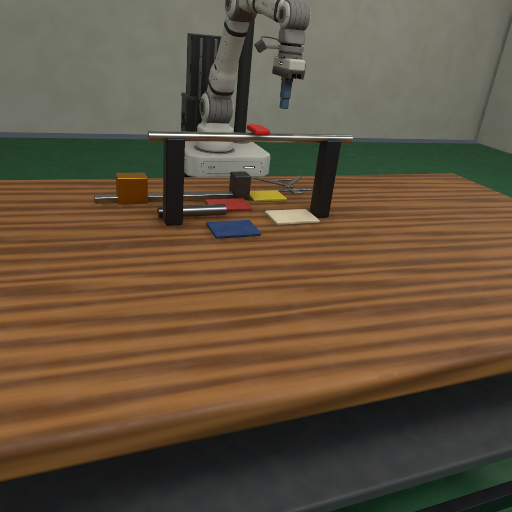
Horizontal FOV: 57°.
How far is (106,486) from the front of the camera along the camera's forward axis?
37.97 inches

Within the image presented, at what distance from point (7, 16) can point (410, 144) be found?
5.073 metres

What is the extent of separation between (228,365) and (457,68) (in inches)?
286.56

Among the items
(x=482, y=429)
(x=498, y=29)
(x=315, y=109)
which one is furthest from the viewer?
(x=498, y=29)

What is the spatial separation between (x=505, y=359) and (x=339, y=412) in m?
0.497

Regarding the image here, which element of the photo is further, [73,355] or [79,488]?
[79,488]

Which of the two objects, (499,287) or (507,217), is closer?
(499,287)

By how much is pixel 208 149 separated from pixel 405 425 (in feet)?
3.917

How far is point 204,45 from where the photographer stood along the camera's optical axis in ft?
6.126

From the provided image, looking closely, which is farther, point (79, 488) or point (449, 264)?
point (449, 264)

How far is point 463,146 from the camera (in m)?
6.850

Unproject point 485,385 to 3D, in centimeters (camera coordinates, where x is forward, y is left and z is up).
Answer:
(136.8, -66.4, -37.4)

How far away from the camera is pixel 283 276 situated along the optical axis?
100.1 cm

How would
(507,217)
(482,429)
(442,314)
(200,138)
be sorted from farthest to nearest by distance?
1. (507,217)
2. (482,429)
3. (200,138)
4. (442,314)

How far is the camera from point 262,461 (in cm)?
105.6

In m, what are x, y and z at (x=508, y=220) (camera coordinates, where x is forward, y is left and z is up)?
(1.475, -0.787, 0.111)

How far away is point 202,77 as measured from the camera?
1918 mm

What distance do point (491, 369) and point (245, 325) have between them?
43.8 centimetres

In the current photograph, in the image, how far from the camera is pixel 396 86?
654.1 centimetres

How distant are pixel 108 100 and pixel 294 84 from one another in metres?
2.299

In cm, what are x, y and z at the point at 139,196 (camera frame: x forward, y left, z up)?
(129.6, 31.9, 16.3)

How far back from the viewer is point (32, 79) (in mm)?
5000

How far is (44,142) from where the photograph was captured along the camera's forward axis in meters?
4.890
